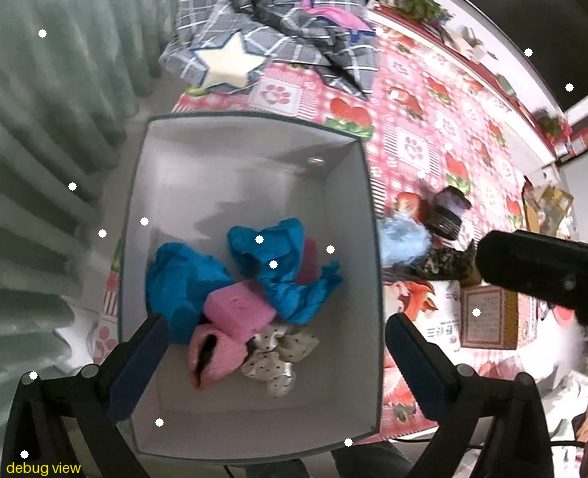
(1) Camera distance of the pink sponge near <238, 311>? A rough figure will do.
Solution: 196 millimetres.
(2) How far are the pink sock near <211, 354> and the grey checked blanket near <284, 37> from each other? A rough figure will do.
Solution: 427 millimetres.
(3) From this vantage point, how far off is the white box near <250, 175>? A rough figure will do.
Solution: 293 millimetres.
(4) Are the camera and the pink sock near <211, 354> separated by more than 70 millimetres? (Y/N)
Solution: Y.
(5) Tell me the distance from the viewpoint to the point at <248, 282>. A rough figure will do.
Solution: 226 millimetres.
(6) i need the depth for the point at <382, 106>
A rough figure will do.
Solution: 400 millimetres.
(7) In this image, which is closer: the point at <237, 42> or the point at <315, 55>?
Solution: The point at <237, 42>.
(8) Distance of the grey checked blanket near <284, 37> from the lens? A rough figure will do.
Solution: 308 millimetres.
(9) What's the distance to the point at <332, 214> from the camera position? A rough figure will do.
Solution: 298 millimetres.
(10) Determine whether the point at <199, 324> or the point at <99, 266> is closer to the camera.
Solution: The point at <199, 324>.
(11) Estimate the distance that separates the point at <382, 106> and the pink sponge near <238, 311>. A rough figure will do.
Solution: 414 millimetres.
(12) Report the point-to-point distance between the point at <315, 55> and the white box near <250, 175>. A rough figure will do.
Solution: 252 millimetres.
